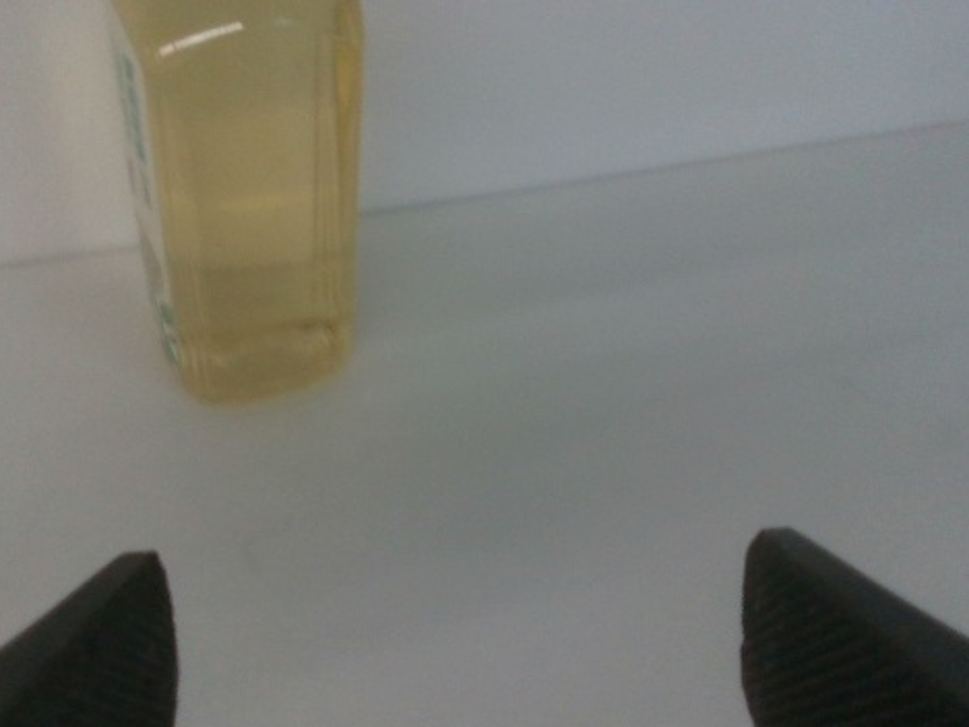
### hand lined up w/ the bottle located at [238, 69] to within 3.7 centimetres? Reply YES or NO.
NO

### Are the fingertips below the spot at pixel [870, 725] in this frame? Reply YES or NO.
NO.

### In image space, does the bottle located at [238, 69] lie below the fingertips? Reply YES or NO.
NO.

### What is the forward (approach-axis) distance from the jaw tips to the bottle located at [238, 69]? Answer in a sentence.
Only counting the approach direction, the bottle located at [238, 69] is forward of the fingertip plane by 6.5 inches.

